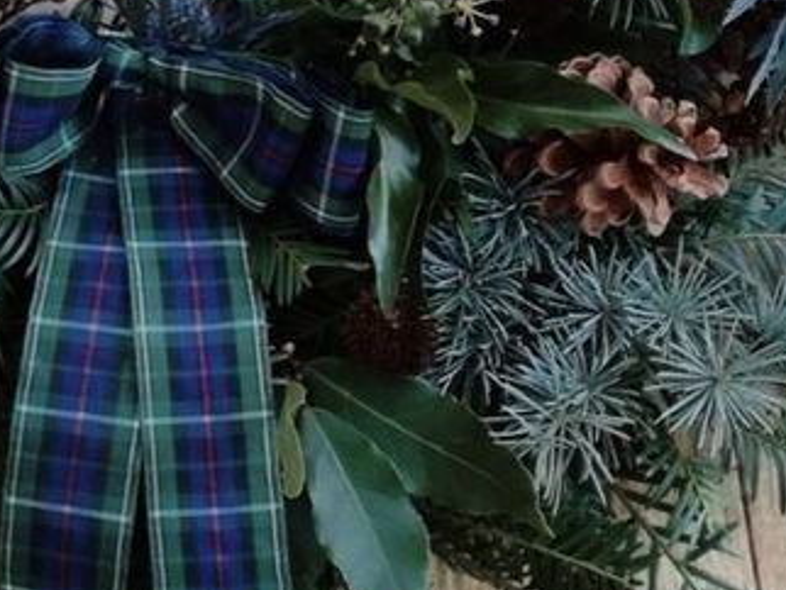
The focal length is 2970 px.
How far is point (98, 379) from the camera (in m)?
0.872
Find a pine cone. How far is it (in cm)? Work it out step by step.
Location: (623, 157)
Edges: (508, 171), (723, 145)
Size in the image = sqrt((723 - 508)**2 + (171 - 145)**2) = 217 px
Physical size ~ 6.3 cm
Depth = focal length * physical size / size in the image = 2970 * 6.3 / 217 = 86.2 cm
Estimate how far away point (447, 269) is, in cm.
87.4
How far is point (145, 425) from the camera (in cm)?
86.8
